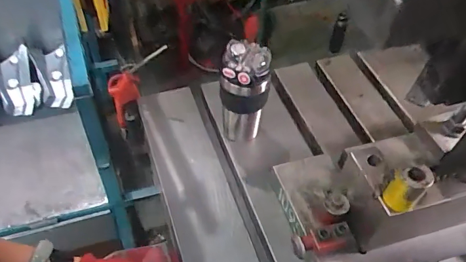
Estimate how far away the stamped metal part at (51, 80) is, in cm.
126.2
